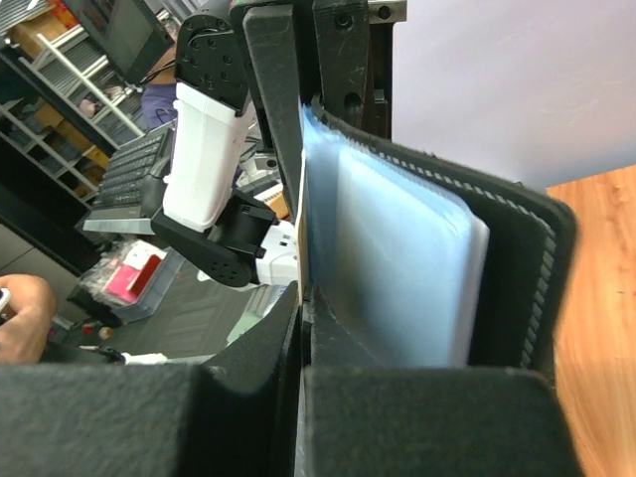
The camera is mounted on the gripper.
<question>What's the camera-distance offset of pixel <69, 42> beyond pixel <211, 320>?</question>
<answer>93 cm</answer>
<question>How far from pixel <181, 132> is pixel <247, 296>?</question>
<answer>242 cm</answer>
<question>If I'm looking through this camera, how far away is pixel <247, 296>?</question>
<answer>271 cm</answer>
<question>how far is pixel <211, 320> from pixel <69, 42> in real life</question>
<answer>285 cm</answer>
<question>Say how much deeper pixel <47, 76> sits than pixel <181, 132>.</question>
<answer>346 cm</answer>
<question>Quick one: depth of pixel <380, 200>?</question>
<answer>12 cm</answer>
